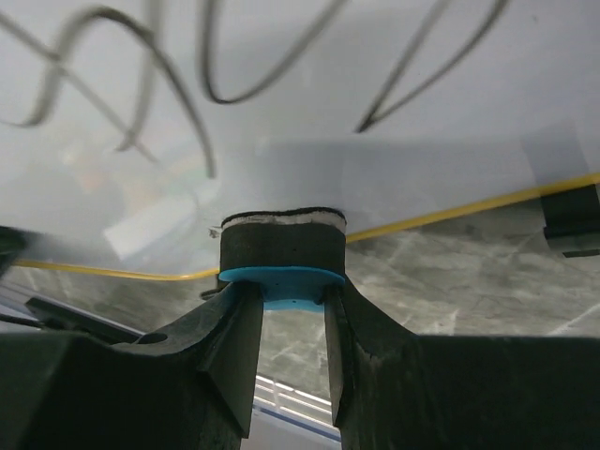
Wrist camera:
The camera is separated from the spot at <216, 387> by 6.7 centimetres.
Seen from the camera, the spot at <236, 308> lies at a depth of 9.3 centimetres.
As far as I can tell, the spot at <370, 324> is 8.3 centimetres from the camera.
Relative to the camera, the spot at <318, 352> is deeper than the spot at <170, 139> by 16.4 centimetres.
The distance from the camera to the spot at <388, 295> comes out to 19.0 centimetres.
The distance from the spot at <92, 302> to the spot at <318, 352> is 24.5 centimetres.
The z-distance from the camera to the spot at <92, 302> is 36.1 centimetres.
